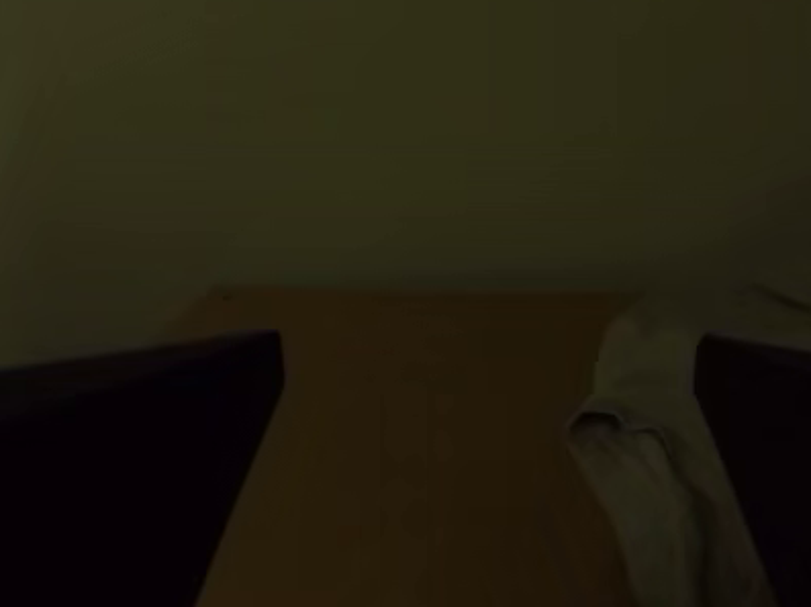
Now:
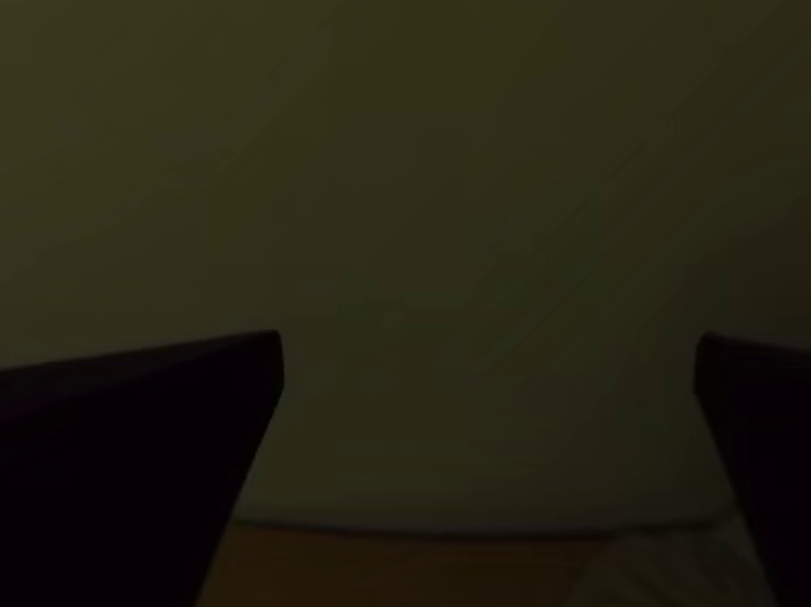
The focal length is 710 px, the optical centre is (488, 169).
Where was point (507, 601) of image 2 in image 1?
[558, 306]
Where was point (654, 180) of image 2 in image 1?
out of view
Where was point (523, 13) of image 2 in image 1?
out of view
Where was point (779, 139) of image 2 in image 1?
out of view
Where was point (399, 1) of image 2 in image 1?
out of view
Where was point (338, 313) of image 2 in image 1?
[407, 28]
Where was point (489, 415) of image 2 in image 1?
[537, 130]
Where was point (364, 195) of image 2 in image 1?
out of view
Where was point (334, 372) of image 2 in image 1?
[400, 87]
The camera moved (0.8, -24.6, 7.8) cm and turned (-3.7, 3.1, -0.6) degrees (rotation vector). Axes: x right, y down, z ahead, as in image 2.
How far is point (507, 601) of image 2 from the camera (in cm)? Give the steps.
Same point in image 1: (558, 306)
Lens distortion: too large to triangulate
Estimated depth ≈ 44.4 cm
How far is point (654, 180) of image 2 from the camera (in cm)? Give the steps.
Same point in image 1: out of view, so can't triangulate
Estimated depth ≈ 44.8 cm
